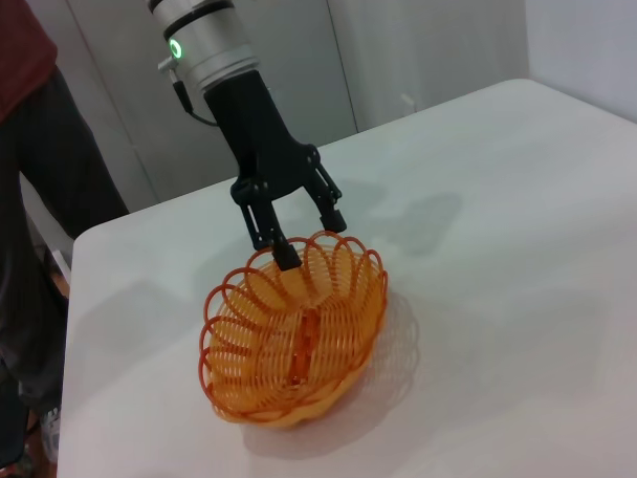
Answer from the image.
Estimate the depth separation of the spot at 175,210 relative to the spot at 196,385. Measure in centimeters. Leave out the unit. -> 27.1
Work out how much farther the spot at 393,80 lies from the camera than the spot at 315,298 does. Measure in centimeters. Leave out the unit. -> 117.3
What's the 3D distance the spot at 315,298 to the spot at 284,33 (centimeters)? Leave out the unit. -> 156.5
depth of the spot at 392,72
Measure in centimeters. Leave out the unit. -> 167.3
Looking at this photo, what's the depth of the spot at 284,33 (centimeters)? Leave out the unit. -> 192.4
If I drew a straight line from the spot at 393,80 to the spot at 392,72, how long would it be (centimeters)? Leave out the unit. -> 2.0
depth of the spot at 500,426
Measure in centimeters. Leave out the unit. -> 40.6
